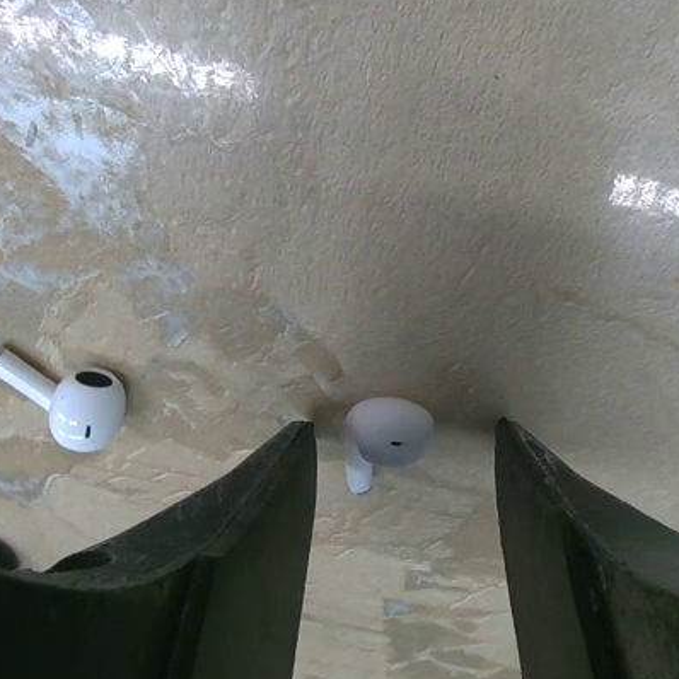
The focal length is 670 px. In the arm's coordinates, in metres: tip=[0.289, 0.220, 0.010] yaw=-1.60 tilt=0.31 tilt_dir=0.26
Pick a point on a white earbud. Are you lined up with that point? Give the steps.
White earbud: pixel (388, 430)
Spot straight below the gripper: (404, 435)
Offset right in the image ≈ -0.004 m
Offset up in the image ≈ 0.003 m
Image right, in the arm's axes = (cos(yaw), sin(yaw)) = (cos(-1.60), sin(-1.60)) = (-0.029, -1.000)
Image up, in the arm's axes = (-sin(yaw), cos(yaw)) = (1.000, -0.029)
Move = offset right × image right + offset up × image up = -0.004 × (-0.029, -1.000) + 0.003 × (1.000, -0.029) = (0.003, 0.004) m
New position = tip + move = (0.289, 0.220) + (0.003, 0.004) = (0.292, 0.224) m
Length of the move = √(0.003² + 0.004²) = 0.005 m
Lined up (within 0.02 m)? 0.005 < 0.02, so yes
